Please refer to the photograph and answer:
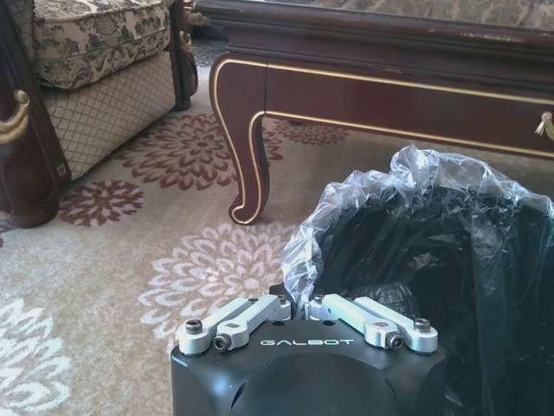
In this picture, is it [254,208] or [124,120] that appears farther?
[124,120]

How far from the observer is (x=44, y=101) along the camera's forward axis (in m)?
0.798

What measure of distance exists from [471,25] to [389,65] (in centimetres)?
12.9

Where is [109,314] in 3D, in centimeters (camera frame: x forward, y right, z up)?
(66.0, -32.8, -19.8)

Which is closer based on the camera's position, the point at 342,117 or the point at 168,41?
the point at 342,117

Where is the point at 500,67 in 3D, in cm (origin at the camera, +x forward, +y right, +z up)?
(55.0, 36.3, 23.7)

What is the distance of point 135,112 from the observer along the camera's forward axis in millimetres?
1144

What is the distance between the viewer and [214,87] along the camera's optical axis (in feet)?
2.294

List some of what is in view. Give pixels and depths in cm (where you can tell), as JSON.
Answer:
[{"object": "bin", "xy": [433, 261]}, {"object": "curved table leg", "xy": [247, 165], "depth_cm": 79.5}]

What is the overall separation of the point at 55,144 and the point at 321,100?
0.661 m

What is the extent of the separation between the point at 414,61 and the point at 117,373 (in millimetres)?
729

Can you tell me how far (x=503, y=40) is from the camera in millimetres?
505

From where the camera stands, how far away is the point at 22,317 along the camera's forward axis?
64.3 centimetres

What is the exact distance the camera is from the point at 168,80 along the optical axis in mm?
1304

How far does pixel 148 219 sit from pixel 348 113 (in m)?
0.571

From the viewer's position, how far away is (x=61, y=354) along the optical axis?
589mm

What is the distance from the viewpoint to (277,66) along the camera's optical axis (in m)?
0.641

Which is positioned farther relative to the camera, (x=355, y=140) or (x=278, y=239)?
(x=355, y=140)
